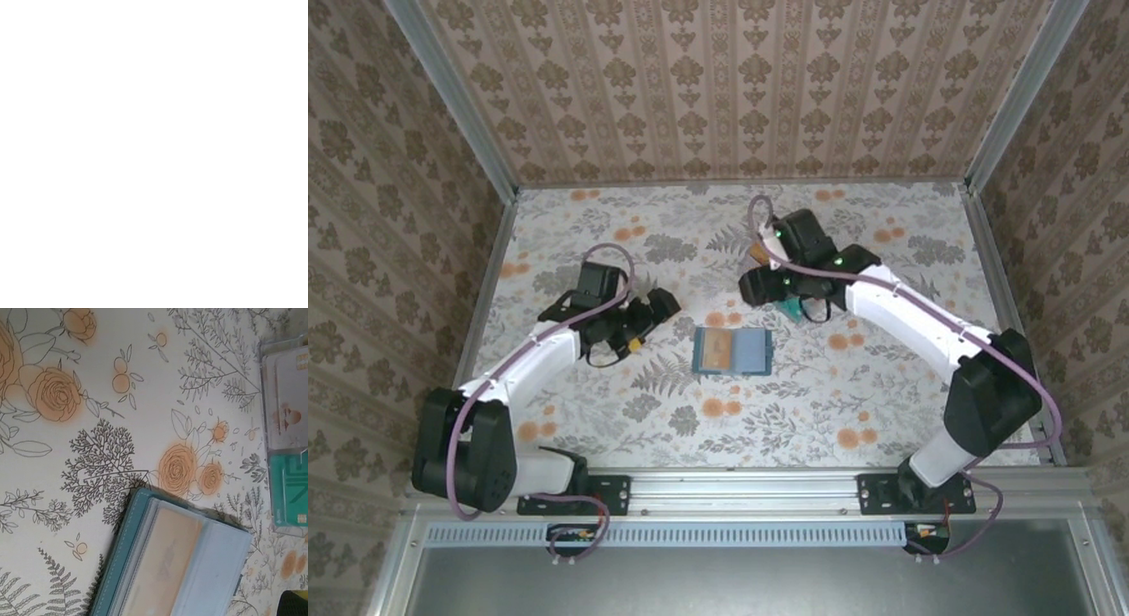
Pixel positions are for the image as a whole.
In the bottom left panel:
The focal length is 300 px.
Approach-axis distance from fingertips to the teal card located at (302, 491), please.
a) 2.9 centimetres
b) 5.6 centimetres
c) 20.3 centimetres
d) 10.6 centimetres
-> c)
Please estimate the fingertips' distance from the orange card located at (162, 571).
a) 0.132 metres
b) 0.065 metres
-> a)
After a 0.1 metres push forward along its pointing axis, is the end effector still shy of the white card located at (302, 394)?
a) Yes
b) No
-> a)
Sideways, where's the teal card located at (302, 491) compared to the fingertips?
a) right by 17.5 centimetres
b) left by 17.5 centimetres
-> a)
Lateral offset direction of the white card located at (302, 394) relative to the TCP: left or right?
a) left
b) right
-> b)
